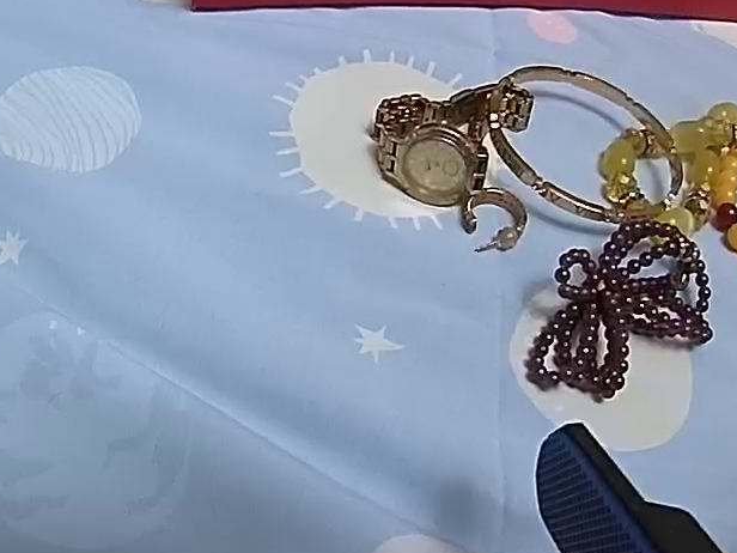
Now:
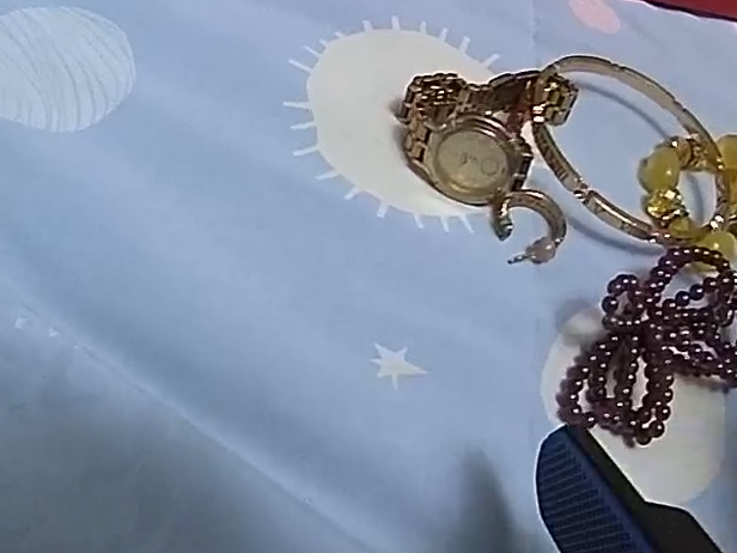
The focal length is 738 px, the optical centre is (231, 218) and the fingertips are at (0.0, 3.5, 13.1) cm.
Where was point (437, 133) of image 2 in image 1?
[402, 145]
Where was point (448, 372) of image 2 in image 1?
[423, 346]
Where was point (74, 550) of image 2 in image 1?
[101, 510]
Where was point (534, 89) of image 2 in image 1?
[491, 100]
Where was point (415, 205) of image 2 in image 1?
[389, 209]
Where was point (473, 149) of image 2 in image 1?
[435, 155]
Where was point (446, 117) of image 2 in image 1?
[411, 131]
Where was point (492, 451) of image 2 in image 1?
[464, 408]
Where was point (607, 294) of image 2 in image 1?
[559, 266]
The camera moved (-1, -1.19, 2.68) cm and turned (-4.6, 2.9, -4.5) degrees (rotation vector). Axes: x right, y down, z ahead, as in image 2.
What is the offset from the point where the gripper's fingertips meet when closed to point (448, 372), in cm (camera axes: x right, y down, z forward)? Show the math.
Match in image 1: (423, 346)
Lens distortion: small
Corrected for the turn = (423, 346) rotated by (4.6, -2.9, 4.5) degrees = (374, 297)
Parallax in y = 297 - 372 = -75 px
Pixels from centre = 297 - 218 = 79 px
Depth = (focal length · move down - pixels from centre · move ahead) / parallax = (738 · (-1.19) - 79 · 2.68) / (-75) = (-878.22 - 211.72) / (-75) = -1089.94 / (-75) = 14.5 cm
Right of the camera ≈ 4.5 cm
Down from the camera ≈ 3.2 cm
Offset = (right, down, depth) - fingertips = (4.5, 3.2, 14.5) - (0.0, 3.5, 13.1) = (4.5, -0.3, 1.4) cm
If I closed now, would that point be between the fingertips? maybe
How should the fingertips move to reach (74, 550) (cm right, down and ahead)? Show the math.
Match in image 1: (101, 510)
Lens distortion: noticeable, but triangulation still works here
Corrected for the turn = (101, 510) rotated by (4.6, -2.9, 4.5) degrees = (46, 434)
Parallax in y = 434 - 550 = -116 px
Pixels from centre = 434 - 218 = 216 px
Depth = (focal length · move down - pixels from centre · move ahead) / parallax = (738 · (-1.19) - 216 · 2.68) / (-116) = (-878.22 - 578.88) / (-116) = -1457.1 / (-116) = 12.6 cm
Right of the camera ≈ -2.9 cm
Down from the camera ≈ 6.2 cm
Offset = (right, down, depth) - fingertips = (-2.9, 6.2, 12.6) - (0.0, 3.5, 13.1) = (-2.9, 2.7, -0.5) cm
If I closed now, would that point be between the fingertips? no
